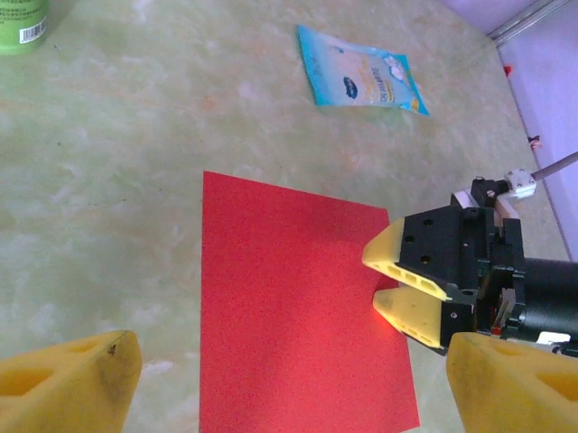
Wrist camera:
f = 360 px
Q: What is the vertical displacement of the green bottle from the gripper axis in the gripper frame?
A: The green bottle is 73 mm up.
Q: Measured only along the gripper's pointing direction, how far away from the fingertips is the green bottle?
A: Close to 140 mm.
Q: Which way should I jog the tool to line it up with the green bottle, left or right?
A: I'm going with left.
Q: Relative to the gripper, how far over to the left or right is the red paper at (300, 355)?
A: 5 mm right, roughly.
Q: Up or down, and how much, to bring the fingers in line with the red paper in the wrist camera picture?
A: 140 mm down in the wrist view.
